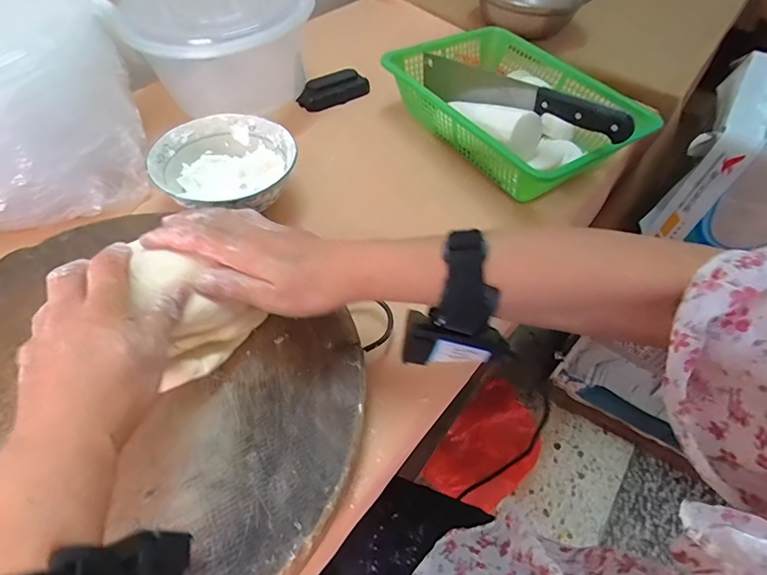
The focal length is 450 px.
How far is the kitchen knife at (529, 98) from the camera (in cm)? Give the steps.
Edges: (423, 73), (631, 135)
Real size across the view: about 26.3 cm
Apparent size = sqrt((631 - 423)^2 + (135 - 73)^2) = 217 px
Distance = focal length * real size / apparent size = 450 * 26.3 / 217 = 54.5 cm
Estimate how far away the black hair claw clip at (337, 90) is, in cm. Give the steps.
Edges: (296, 101), (367, 79)
Real size across the view: about 10.8 cm
Apparent size = sqrt((367 - 296)^2 + (101 - 79)^2) = 74 px
Distance = focal length * real size / apparent size = 450 * 10.8 / 74 = 65.7 cm
